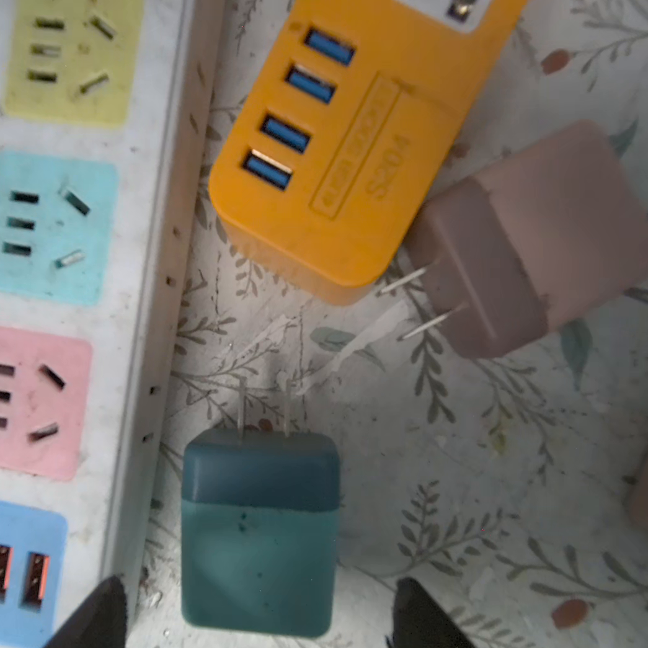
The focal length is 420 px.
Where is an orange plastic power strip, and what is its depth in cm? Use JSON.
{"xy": [329, 162], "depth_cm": 10.1}
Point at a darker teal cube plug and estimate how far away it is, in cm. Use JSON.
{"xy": [259, 534], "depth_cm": 10.6}
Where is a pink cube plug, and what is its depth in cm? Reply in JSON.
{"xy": [537, 237], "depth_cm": 10.0}
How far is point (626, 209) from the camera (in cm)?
9.9
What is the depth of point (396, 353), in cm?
12.9
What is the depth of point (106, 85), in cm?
10.6
